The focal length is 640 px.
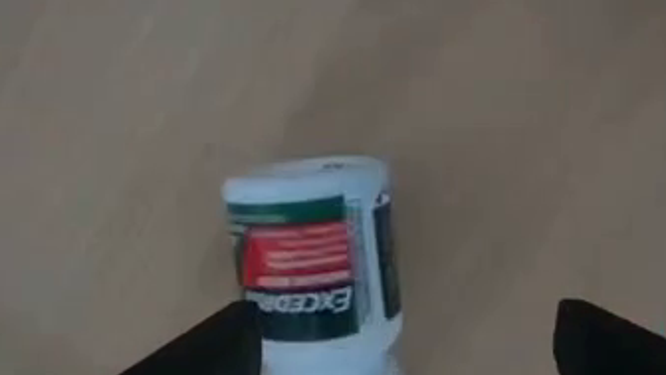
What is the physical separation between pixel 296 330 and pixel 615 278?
8.2 centimetres

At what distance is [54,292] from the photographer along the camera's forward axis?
159 millimetres

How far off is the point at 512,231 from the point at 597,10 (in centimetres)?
5.3

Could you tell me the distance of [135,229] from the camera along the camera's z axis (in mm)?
156

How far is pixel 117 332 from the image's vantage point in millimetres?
160

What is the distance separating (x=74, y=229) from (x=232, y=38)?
60mm

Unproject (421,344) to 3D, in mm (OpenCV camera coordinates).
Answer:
(22, 39, 158)

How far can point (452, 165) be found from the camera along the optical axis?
152mm

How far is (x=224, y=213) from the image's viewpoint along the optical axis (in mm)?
154

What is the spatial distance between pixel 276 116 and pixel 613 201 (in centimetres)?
8.2

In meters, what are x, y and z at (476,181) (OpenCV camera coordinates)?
(0.034, -0.001, 0.152)

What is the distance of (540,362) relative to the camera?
15.7 centimetres

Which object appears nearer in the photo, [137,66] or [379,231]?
[379,231]

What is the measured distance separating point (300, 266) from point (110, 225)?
59mm

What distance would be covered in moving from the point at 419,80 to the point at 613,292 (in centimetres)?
7.0

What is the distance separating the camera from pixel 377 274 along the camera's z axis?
127mm

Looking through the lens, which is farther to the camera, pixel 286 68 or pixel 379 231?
pixel 286 68

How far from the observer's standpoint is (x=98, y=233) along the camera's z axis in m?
0.156

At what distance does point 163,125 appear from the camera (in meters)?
0.151

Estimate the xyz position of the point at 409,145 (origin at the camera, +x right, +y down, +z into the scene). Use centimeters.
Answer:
(1.8, -1.0, 15.1)

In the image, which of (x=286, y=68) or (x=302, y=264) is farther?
(x=286, y=68)
